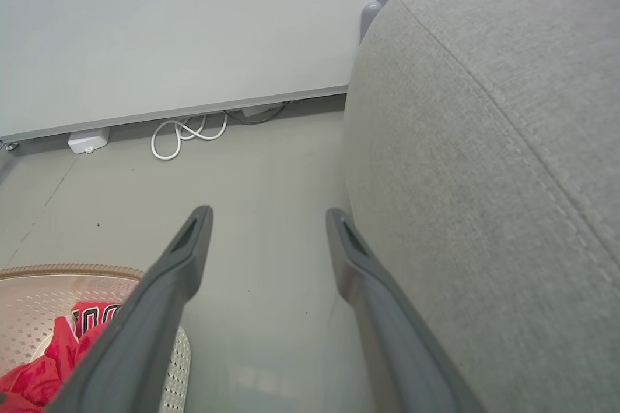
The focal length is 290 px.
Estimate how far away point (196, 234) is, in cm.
8.9
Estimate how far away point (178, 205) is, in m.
0.586
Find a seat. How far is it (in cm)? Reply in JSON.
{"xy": [484, 168], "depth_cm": 13.6}
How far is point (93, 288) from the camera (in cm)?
35.2
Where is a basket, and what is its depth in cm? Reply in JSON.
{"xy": [45, 268], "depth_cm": 33.1}
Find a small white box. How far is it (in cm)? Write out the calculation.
Location: (88, 141)
Opposite edges: (68, 144), (108, 138)
Size in pixels = sqrt((108 - 68)**2 + (144 - 138)**2) = 40 px
Actual size ~ 10.1 cm
Distance from the camera = focal length * actual size / size in pixels = 290 * 10.1 / 40 = 73.2 cm
